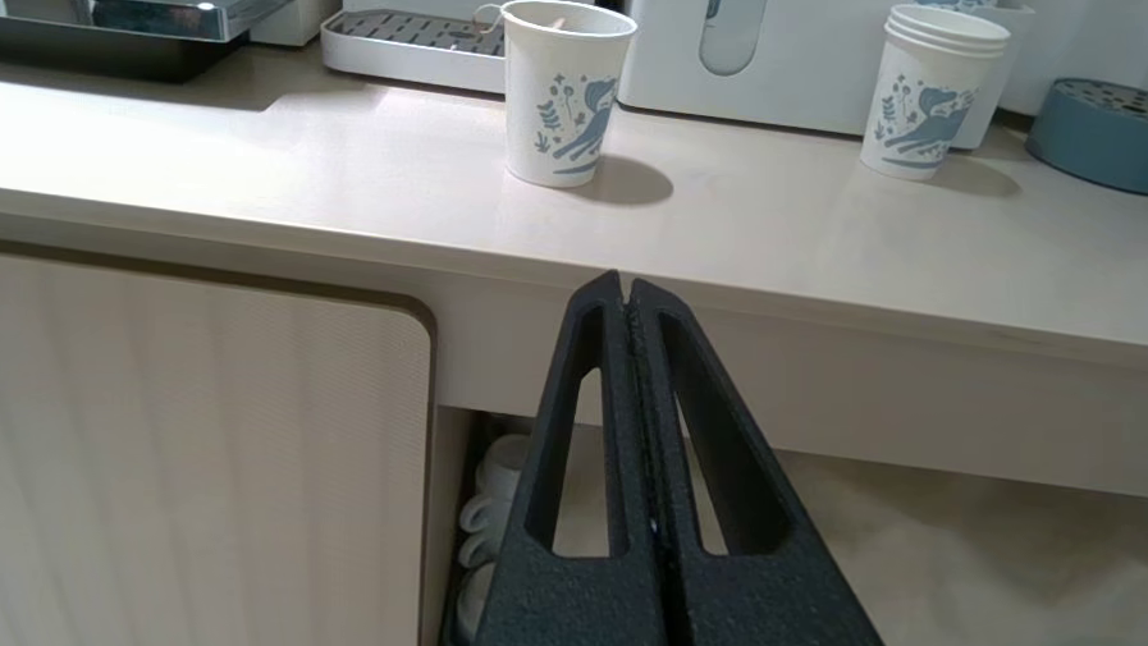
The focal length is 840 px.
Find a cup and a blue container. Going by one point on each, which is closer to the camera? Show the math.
Cup: pixel (567, 37), depth ≈ 42.5 cm
Blue container: pixel (1124, 136), depth ≈ 59.4 cm
Depths: 42.5 < 59.4
Answer: cup
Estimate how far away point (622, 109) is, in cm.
61.6
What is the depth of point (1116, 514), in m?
0.713
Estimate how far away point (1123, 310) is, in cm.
44.7
